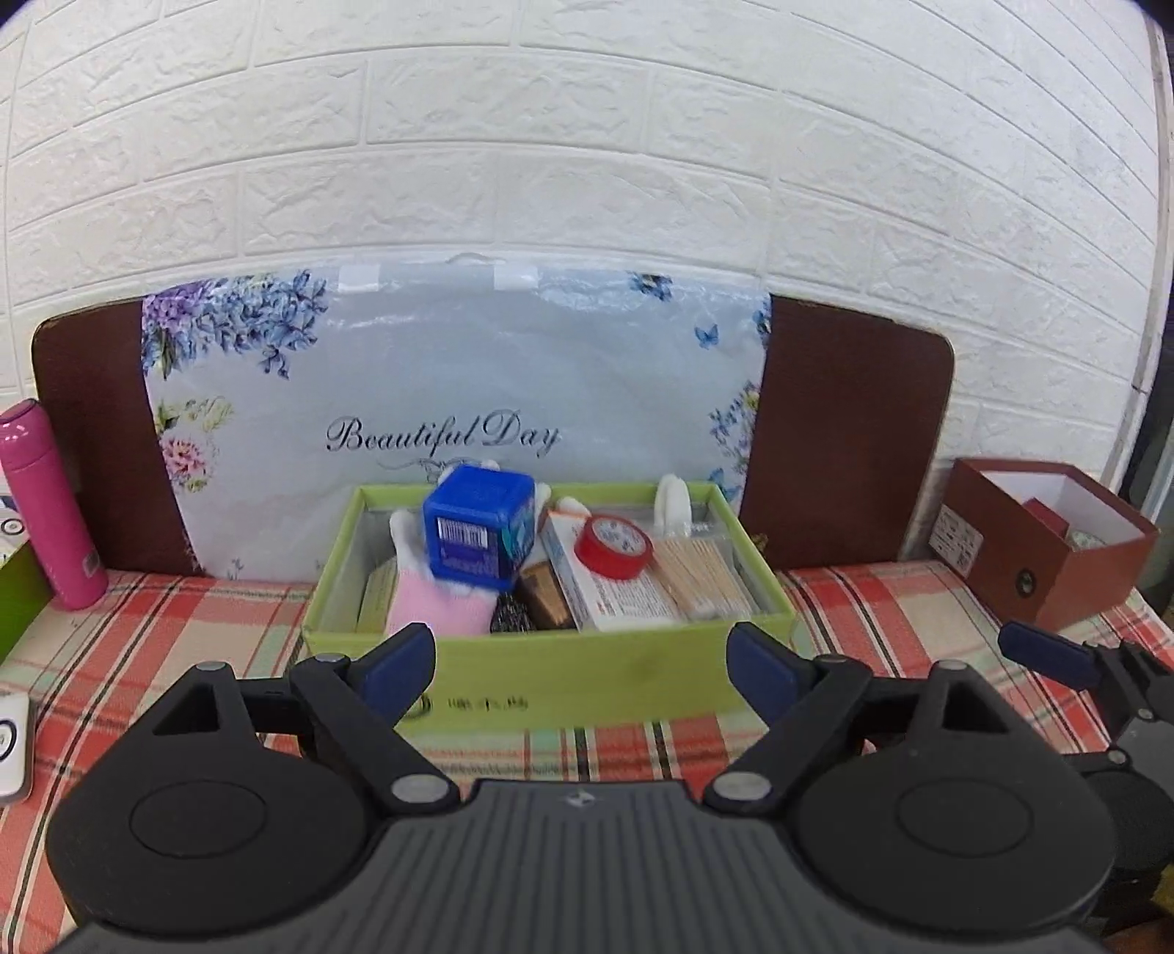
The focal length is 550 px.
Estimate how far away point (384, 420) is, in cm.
37.3
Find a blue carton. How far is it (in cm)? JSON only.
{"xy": [478, 518], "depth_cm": 29.8}
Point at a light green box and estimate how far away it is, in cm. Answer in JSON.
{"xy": [503, 680], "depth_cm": 28.7}
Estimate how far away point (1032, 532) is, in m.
0.37
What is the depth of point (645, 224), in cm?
35.4
